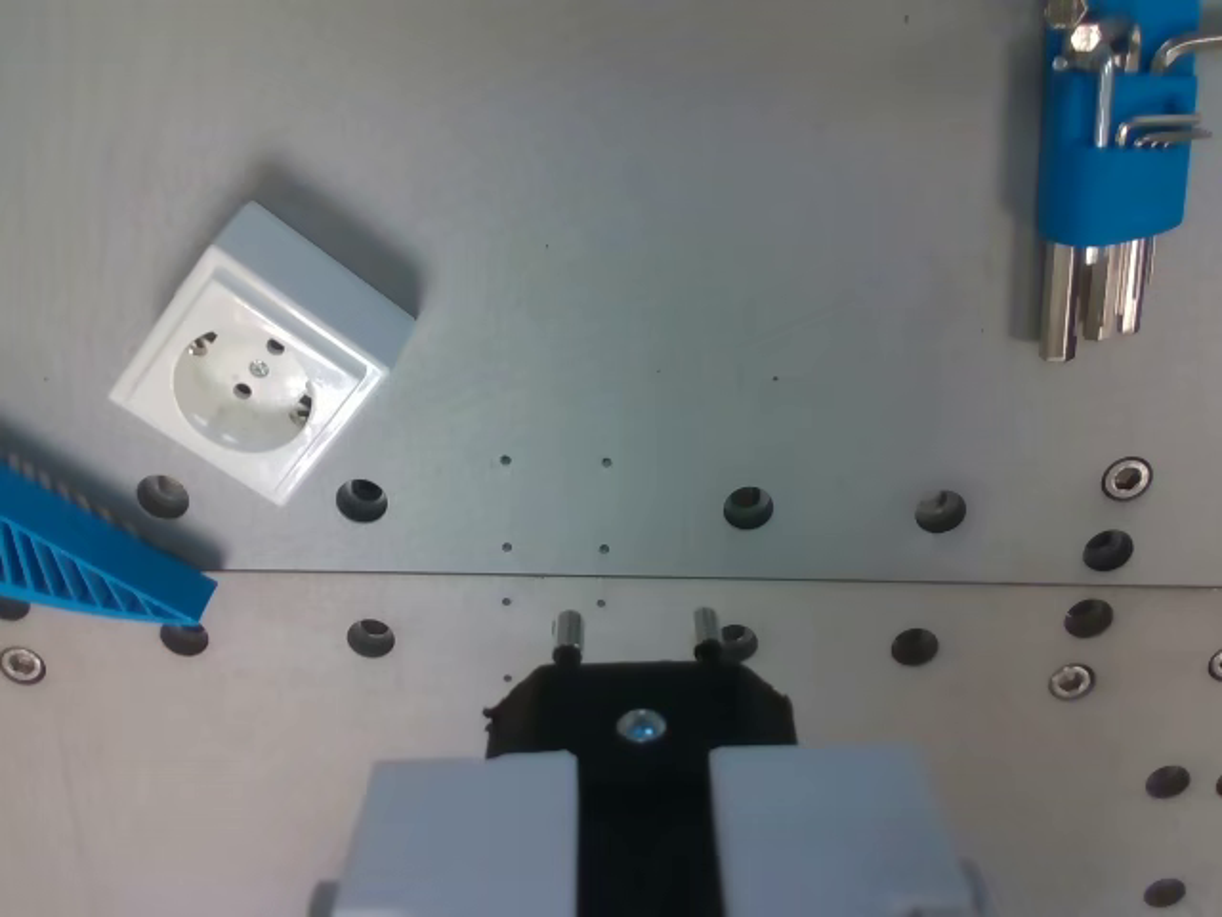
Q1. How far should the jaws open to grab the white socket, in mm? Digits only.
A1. 58

